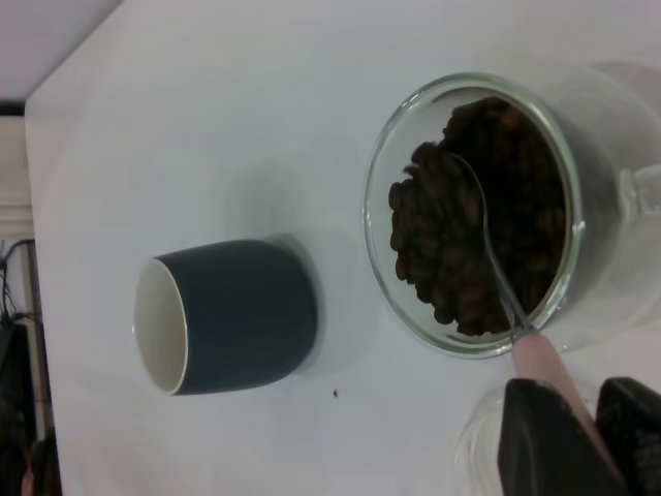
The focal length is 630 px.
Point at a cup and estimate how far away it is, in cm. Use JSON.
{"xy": [225, 310], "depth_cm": 34.7}
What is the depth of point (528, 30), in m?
0.263
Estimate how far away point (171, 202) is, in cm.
54.4
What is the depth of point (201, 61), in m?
0.482
